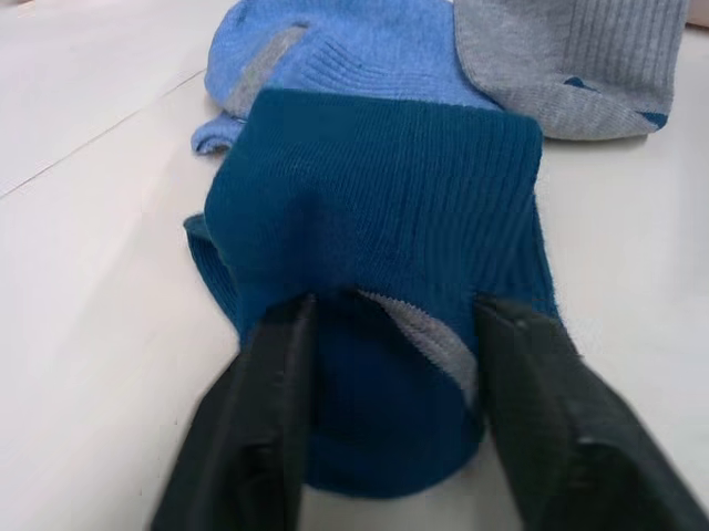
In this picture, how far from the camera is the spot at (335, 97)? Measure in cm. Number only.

11.5

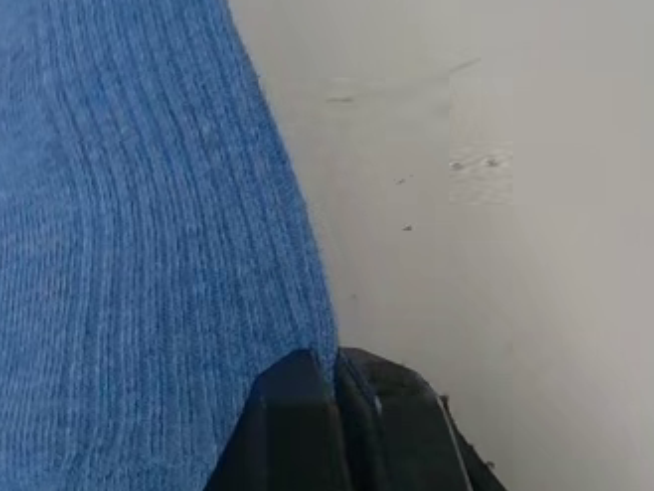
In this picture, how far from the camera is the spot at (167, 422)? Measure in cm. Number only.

9.9

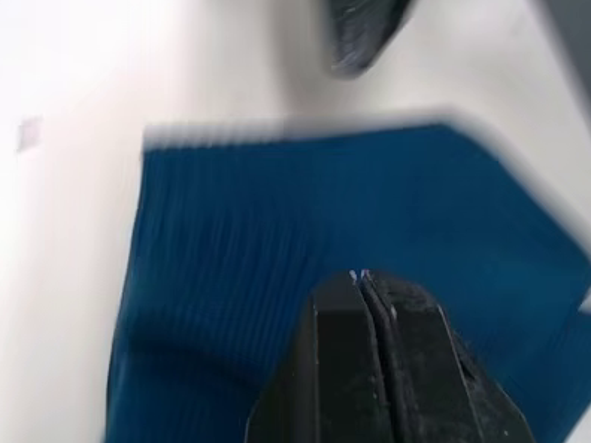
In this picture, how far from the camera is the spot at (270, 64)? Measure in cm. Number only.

18.9

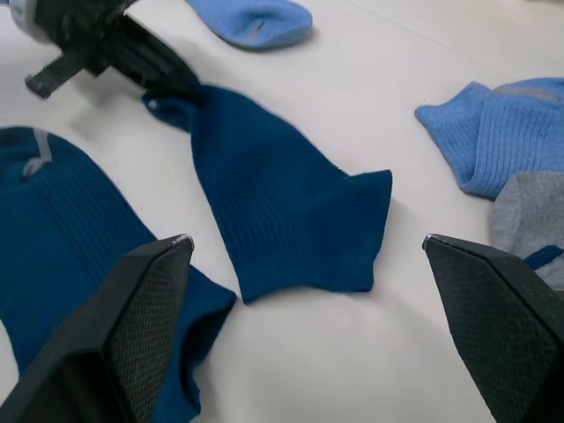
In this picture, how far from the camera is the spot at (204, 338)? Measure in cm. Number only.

15.4

